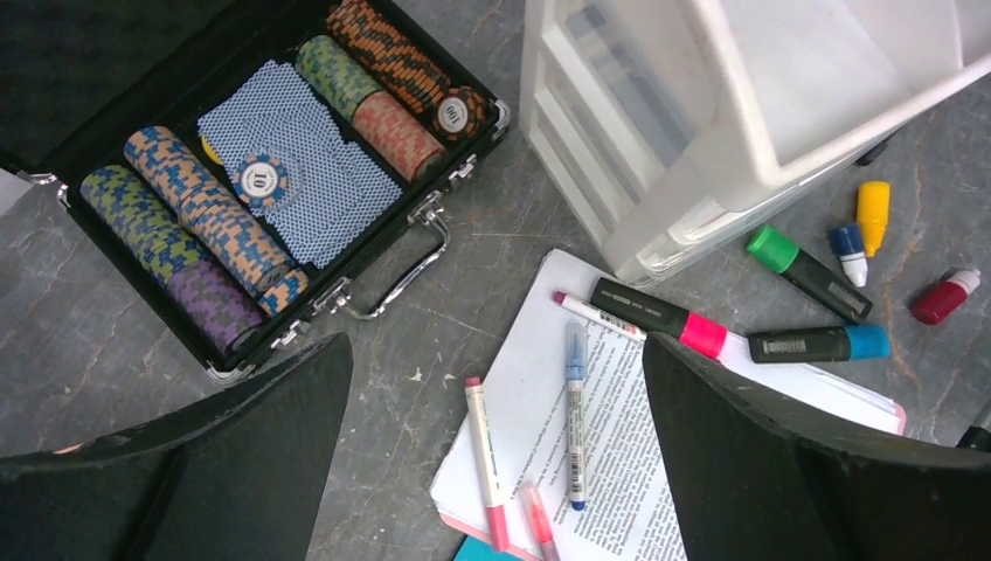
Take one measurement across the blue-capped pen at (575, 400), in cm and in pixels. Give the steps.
Physical size ≈ 13.6 cm
Edges: (574, 508), (576, 321)
Size in the image = √((576 − 574)² + (508 − 321)²) = 187 px
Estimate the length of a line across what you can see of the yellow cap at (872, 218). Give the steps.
Physical size ≈ 6.2 cm
Edges: (869, 256), (875, 182)
Size in the image = √((875 − 869)² + (256 − 182)²) = 74 px
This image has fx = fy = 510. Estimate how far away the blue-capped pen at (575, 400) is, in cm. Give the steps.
Depth = focal length × physical size / size in the image = 510 × 13.6 / 187 = 37.1 cm
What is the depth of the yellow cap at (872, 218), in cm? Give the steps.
Depth = focal length × physical size / size in the image = 510 × 6.2 / 74 = 42.7 cm
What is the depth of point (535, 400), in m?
0.385
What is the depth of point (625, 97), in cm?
26.7
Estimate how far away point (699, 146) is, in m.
0.207
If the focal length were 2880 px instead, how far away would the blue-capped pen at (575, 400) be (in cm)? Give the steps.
Depth = focal length × physical size / size in the image = 2880 × 13.6 / 187 = 209.5 cm
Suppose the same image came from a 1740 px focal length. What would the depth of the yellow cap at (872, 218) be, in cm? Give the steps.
Depth = focal length × physical size / size in the image = 1740 × 6.2 / 74 = 145.8 cm
